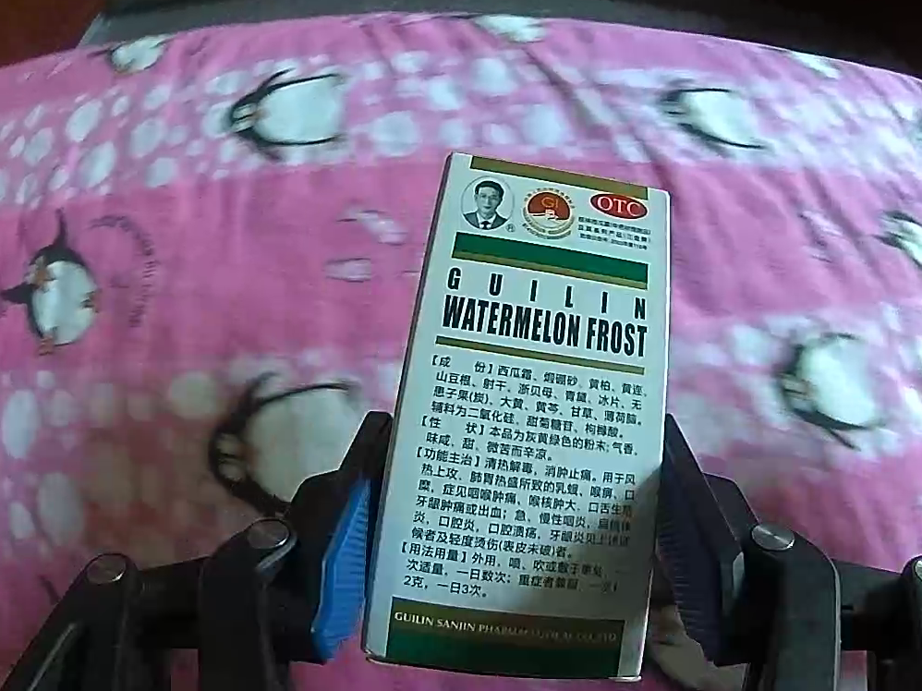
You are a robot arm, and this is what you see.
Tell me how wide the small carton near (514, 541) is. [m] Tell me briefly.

About 0.050 m, judging by the image.

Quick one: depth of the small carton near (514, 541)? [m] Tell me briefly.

Maybe 0.093 m.

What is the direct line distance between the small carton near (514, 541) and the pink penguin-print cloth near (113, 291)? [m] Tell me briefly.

0.167 m or so.

